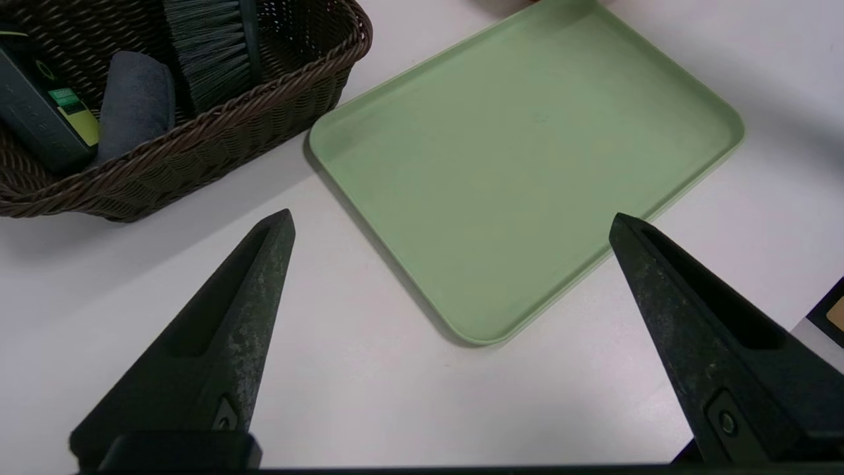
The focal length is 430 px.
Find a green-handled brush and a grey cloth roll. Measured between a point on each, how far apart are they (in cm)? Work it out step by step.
Green-handled brush: pixel (212, 24), depth ~ 35.1 cm
Grey cloth roll: pixel (139, 101), depth ~ 35.3 cm
Gap across the image ~ 8.9 cm
Depth gap = 35.3 - 35.1 = 0.2 cm
Total distance = sqrt(gap across the image**2 + depth gap**2) = sqrt(8.9**2 + 0.2**2) = 8.9 cm
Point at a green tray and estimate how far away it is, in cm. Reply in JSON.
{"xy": [549, 129], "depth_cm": 42.8}
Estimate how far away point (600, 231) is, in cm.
38.3
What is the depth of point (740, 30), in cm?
50.0
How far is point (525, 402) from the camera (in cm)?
32.3
